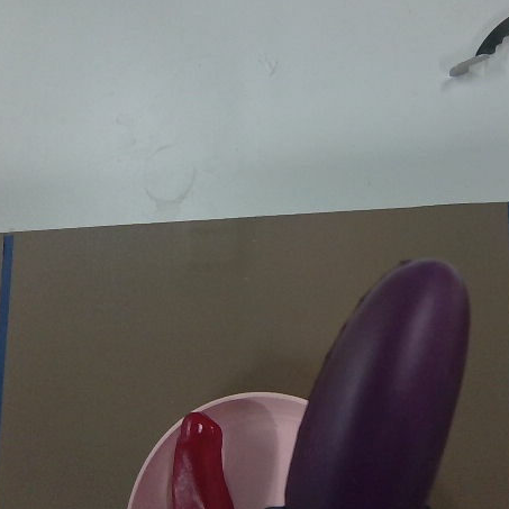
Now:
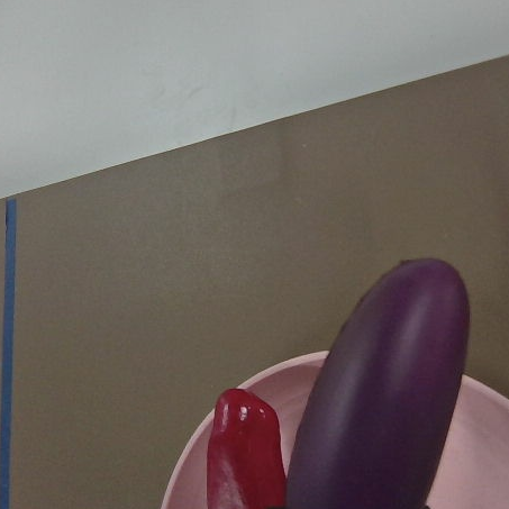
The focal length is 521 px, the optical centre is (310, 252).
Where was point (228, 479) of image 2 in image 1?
[187, 472]
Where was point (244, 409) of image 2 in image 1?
[200, 426]
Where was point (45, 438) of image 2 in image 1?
[31, 430]
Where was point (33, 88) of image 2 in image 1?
[9, 111]
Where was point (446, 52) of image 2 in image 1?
[362, 161]
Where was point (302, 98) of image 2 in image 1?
[252, 173]
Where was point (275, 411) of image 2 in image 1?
[221, 430]
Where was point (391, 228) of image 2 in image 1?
[307, 309]
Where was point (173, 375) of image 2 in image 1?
[142, 392]
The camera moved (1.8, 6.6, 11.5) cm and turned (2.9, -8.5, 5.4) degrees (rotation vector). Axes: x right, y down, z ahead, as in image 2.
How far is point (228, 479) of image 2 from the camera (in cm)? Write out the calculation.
Match in image 1: (187, 472)
Lens distortion: small
Without the rotation = (187, 472) rotated by (-2.9, 8.5, -5.4) degrees = (287, 506)
Disparity in x = 287 - 228 = 59 px
Pixels from centre = 287 - 310 = -23 px
Depth = (focal length · move right - pixels from centre · move ahead) / disparity = (521 · 1.8 - (-23) · 11.5) / 59 = (937.8 - (-264.5)) / 59 = 1202.3 / 59 = 20.4 cm
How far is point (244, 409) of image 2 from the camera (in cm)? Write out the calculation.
Match in image 1: (200, 426)
Lens distortion: small
Without the rotation = (200, 426) rotated by (-2.9, 8.5, -5.4) degrees = (295, 458)
Disparity in x = 295 - 244 = 51 px
Pixels from centre = 295 - 310 = -15 px
Depth = (focal length · move right - pixels from centre · move ahead) / disparity = (521 · 1.8 - (-15) · 11.5) / 51 = (937.8 - (-172.5)) / 51 = 1110.3 / 51 = 21.8 cm
